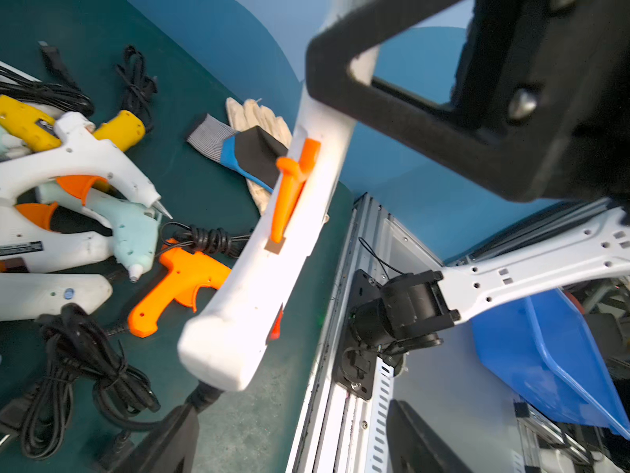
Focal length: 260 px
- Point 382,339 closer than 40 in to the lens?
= Yes
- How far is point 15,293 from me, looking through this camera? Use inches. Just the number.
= 7.3
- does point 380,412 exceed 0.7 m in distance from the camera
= No
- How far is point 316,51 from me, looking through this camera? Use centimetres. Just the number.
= 8.8
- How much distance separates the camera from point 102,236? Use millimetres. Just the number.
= 249
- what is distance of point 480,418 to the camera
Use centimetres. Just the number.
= 51.6
